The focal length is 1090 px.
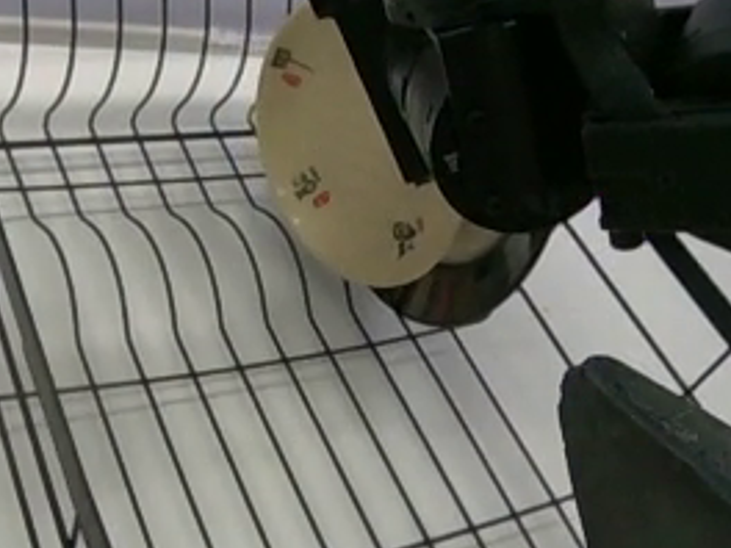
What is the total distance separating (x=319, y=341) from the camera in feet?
1.97

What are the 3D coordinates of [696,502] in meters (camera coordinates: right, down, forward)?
(0.031, 0.021, 0.103)

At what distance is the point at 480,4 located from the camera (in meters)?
0.29

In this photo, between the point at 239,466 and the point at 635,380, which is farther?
the point at 239,466

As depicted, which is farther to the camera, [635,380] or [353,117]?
[353,117]

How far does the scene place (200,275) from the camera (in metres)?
0.60

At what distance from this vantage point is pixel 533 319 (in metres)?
0.68

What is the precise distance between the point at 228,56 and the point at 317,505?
355 millimetres

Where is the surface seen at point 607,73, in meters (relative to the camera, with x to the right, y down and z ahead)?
(0.061, -0.051, 0.279)

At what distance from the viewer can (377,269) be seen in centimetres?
56.9

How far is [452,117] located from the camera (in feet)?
1.00

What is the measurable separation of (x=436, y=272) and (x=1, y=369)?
22.1cm

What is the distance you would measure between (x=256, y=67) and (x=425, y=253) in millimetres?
266

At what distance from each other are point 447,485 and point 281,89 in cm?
22.4

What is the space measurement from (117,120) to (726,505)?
0.61 m

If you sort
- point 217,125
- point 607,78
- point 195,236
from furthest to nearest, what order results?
1. point 217,125
2. point 195,236
3. point 607,78

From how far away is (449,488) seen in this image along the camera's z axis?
56.3 centimetres

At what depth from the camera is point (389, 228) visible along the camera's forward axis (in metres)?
0.56

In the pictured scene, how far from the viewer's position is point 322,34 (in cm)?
55.0

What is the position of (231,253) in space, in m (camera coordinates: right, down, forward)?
(-0.078, -0.012, 0.625)

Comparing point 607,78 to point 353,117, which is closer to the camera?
point 607,78

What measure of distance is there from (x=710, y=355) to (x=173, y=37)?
41.5 cm

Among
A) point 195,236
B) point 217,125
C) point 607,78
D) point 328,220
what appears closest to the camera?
point 607,78
